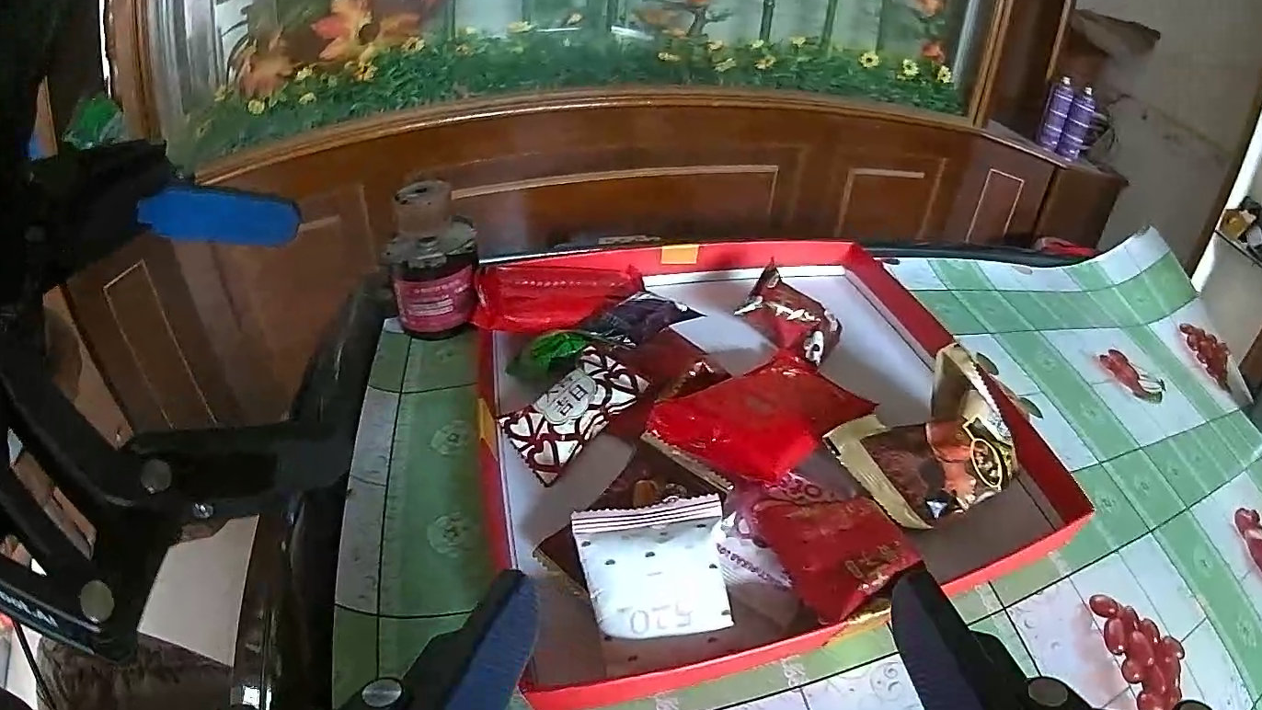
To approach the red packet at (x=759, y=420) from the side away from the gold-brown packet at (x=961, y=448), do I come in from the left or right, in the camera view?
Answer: Left
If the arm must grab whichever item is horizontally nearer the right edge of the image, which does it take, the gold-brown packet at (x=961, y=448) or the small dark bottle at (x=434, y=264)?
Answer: The gold-brown packet
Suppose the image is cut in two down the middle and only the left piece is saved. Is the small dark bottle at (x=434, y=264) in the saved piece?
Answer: Yes
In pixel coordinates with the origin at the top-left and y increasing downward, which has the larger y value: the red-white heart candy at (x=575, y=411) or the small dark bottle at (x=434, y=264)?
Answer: The red-white heart candy
